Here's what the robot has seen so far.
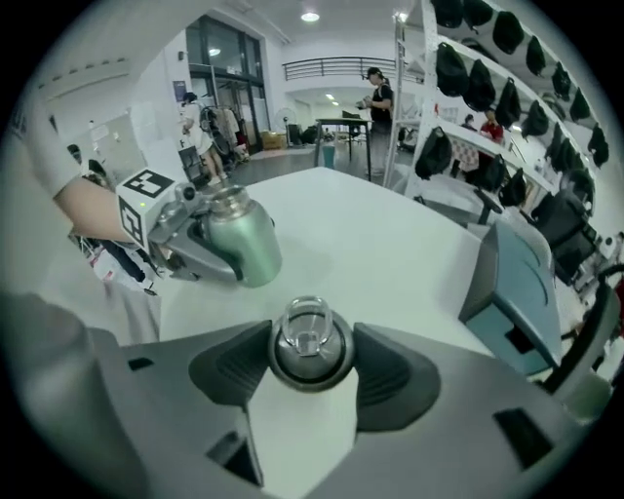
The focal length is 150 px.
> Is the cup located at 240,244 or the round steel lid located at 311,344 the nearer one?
the round steel lid
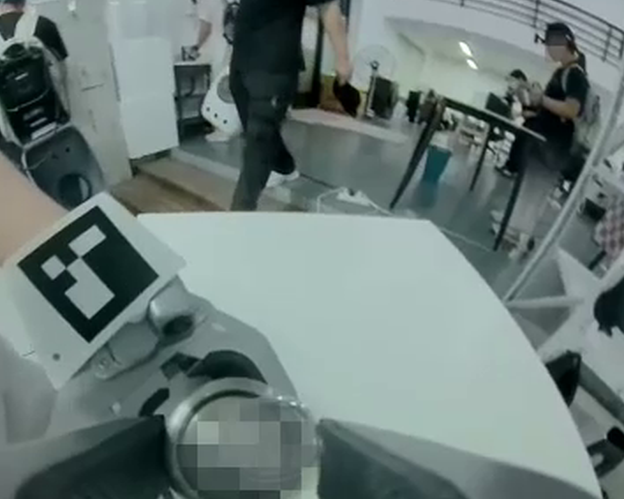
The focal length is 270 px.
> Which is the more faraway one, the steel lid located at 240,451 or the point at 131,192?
the point at 131,192
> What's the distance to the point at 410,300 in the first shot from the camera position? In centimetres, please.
roughly 17.5 cm
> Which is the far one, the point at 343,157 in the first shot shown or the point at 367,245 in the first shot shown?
the point at 343,157 in the first shot shown
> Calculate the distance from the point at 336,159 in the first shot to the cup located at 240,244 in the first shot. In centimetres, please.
roughly 326.5 cm
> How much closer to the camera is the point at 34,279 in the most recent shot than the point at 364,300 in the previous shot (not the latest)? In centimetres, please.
10.7 cm
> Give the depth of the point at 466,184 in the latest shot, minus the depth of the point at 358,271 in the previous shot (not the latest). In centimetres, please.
255.5 cm
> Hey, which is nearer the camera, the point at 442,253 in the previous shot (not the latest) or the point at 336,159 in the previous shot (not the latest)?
the point at 442,253 in the previous shot (not the latest)
